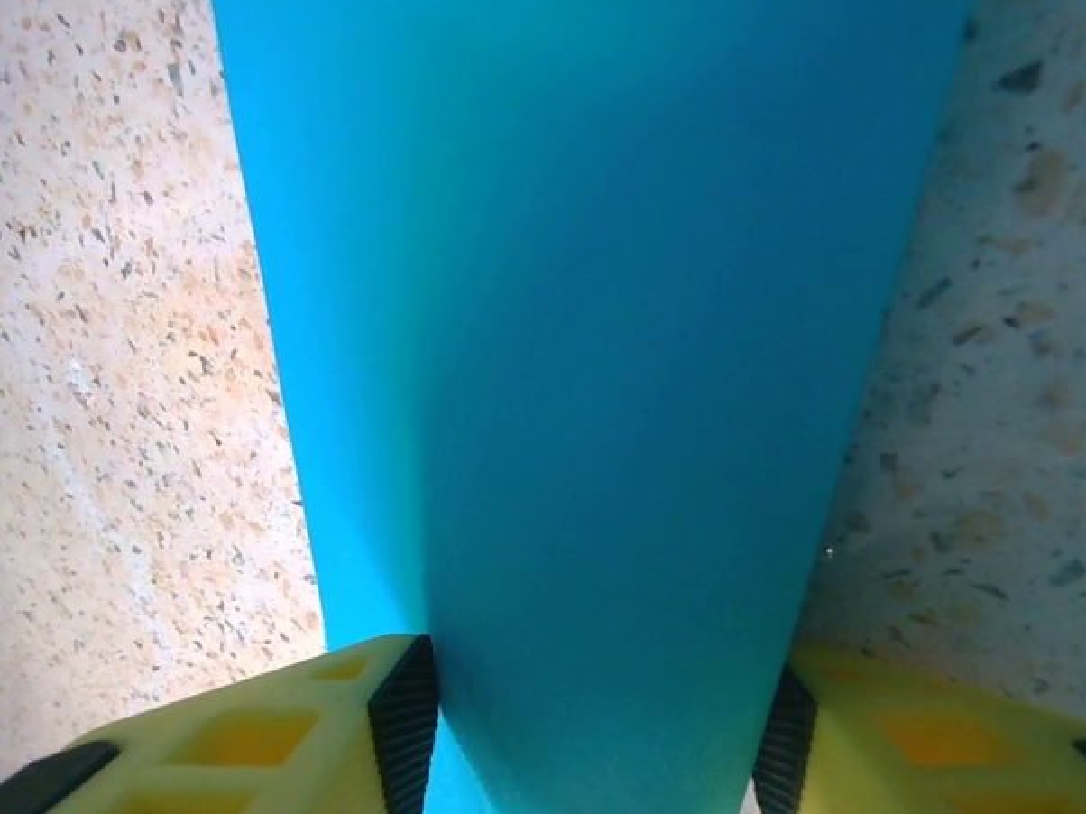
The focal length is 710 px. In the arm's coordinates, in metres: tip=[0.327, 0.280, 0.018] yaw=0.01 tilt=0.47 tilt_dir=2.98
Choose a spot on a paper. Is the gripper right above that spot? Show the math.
Paper: pixel (596, 327)
Spot straight below the gripper: (590, 668)
Gap right in the picture ≈ 0.001 m
Gap up in the picture ≈ 0.047 m
Picture right, in the arm's axes = (cos(yaw), sin(yaw)) = (cos(0.01), sin(0.01)) = (1.000, 0.010)
Picture up, in the arm's axes = (-sin(yaw), cos(yaw)) = (-0.010, 1.000)
Move = gap right × picture right + gap up × picture up = 0.001 × (1.000, 0.010) + 0.047 × (-0.010, 1.000) = (0.001, 0.047) m
Target = tip + move = (0.327, 0.280) + (0.001, 0.047) = (0.328, 0.327) m
Length of the move = √(0.001² + 0.047²) = 0.047 m
Lined up (within 0.02 m)? 0.047 ≥ 0.02, so no
